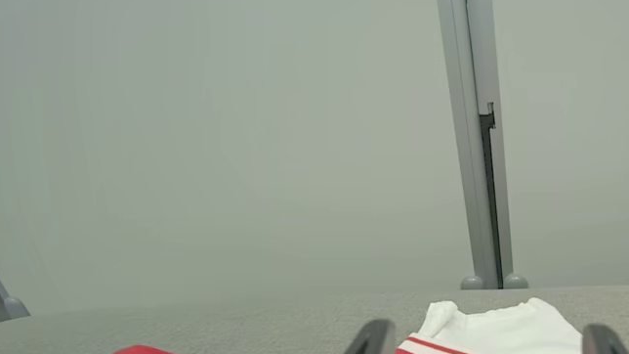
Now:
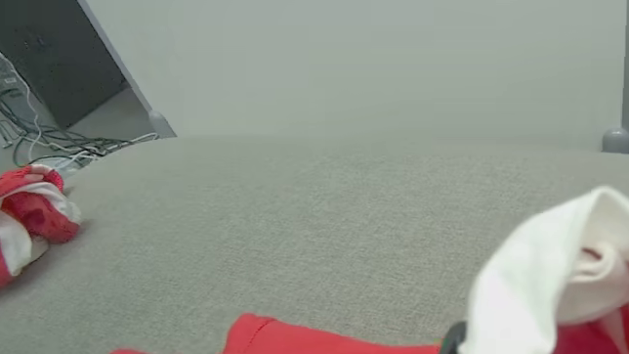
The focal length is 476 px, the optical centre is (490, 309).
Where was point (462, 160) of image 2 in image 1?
[332, 306]
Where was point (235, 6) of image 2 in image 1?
[113, 195]
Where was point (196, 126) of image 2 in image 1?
[58, 307]
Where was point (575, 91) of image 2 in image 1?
[433, 249]
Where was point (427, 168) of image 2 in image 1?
[300, 315]
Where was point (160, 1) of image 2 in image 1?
[32, 193]
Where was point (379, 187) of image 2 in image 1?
[255, 333]
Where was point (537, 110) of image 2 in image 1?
[403, 266]
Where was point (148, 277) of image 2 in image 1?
out of view
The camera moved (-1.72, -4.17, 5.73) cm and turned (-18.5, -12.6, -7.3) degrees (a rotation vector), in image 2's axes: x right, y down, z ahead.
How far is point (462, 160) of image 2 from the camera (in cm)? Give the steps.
In image 1: (332, 306)
Lens distortion: small
With the camera's turn undone = (332, 306) rotated by (18.5, 12.6, 7.3) degrees = (448, 136)
Disparity in y = 136 - 160 = -24 px
Pixels from centre = 136 - 309 = -173 px
Depth = (focal length * move down - pixels from centre * move ahead) / disparity = (476 * (-4.17) - (-173) * 5.73) / (-24) = (-1984.92 - (-991.29)) / (-24) = -993.63 / (-24) = 41.4 cm
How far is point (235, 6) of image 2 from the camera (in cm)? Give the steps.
In image 1: (113, 195)
Lens distortion: too large to triangulate
Depth by eye ≈ 73.4 cm
